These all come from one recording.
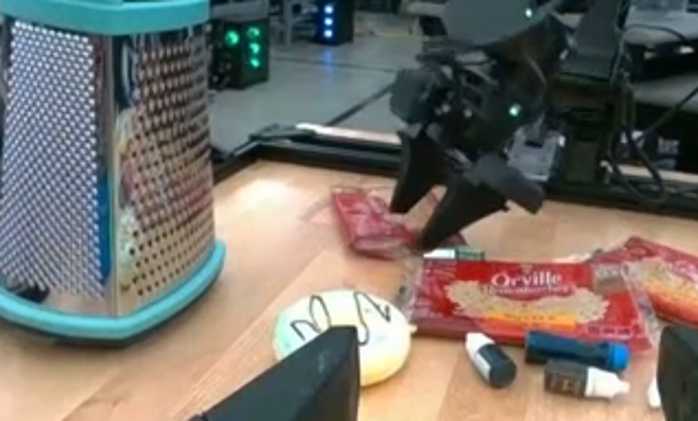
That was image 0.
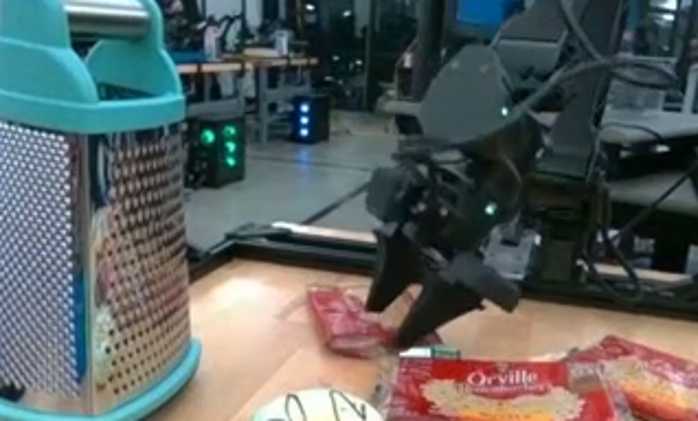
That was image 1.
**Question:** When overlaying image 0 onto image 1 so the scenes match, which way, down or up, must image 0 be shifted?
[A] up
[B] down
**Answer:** B

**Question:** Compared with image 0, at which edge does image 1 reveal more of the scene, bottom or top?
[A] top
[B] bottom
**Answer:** A

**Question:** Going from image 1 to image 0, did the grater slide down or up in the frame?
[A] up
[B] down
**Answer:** A

